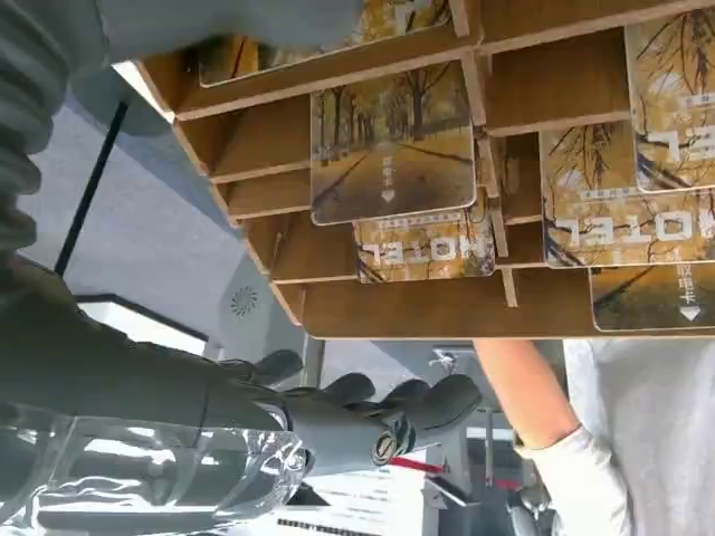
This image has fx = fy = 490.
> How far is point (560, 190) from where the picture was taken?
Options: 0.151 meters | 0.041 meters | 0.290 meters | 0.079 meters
0.151 meters
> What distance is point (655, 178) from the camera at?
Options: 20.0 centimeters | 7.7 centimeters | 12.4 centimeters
12.4 centimeters
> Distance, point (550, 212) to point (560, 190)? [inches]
0.3 inches.
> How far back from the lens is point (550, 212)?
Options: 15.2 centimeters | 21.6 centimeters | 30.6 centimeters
15.2 centimeters
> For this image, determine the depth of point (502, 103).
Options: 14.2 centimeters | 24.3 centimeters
14.2 centimeters
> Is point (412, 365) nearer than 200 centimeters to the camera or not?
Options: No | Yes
No
